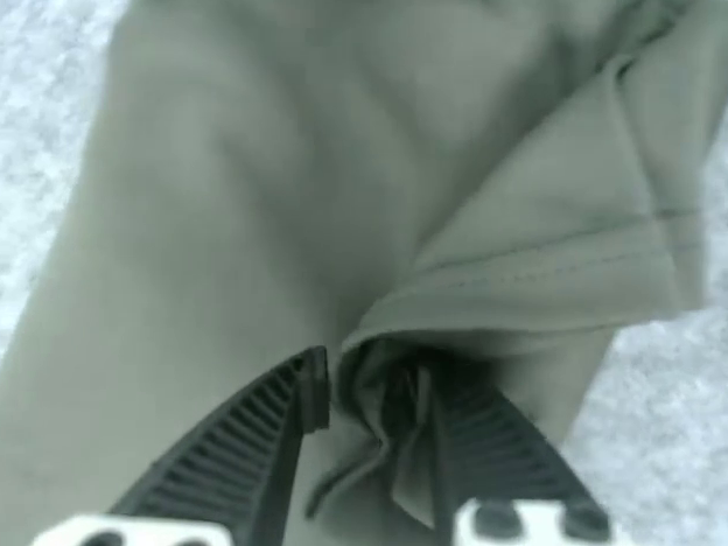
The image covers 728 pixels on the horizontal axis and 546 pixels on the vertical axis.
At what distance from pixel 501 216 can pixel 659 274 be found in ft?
0.125

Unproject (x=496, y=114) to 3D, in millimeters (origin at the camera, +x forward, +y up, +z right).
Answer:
(137, 41, 34)

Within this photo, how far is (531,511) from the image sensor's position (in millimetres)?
81

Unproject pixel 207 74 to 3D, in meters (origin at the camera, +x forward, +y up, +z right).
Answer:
(0.142, 0.054, -0.042)

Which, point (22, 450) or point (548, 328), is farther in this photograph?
point (22, 450)

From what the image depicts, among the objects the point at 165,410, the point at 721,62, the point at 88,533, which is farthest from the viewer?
the point at 165,410

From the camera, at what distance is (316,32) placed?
0.465 feet

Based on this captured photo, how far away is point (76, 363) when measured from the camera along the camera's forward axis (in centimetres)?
15.3

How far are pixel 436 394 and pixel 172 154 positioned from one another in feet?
0.312

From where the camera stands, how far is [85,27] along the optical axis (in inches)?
5.84

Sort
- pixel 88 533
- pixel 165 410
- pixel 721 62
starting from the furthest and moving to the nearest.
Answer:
pixel 165 410 > pixel 721 62 > pixel 88 533

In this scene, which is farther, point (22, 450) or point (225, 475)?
point (22, 450)

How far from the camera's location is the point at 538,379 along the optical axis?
133 millimetres

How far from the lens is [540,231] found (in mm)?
128

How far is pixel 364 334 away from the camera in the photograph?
13.1cm

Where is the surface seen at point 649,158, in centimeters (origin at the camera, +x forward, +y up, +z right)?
(12.5, 2.7, 6.7)

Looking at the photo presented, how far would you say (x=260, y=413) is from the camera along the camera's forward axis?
0.112 meters

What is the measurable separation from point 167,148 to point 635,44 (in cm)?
12.4

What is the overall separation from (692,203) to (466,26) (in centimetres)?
7.0

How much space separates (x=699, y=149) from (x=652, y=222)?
0.066 ft

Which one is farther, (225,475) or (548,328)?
(548,328)

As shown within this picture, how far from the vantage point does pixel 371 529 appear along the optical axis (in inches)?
5.57

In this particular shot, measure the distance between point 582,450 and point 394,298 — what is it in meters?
0.061
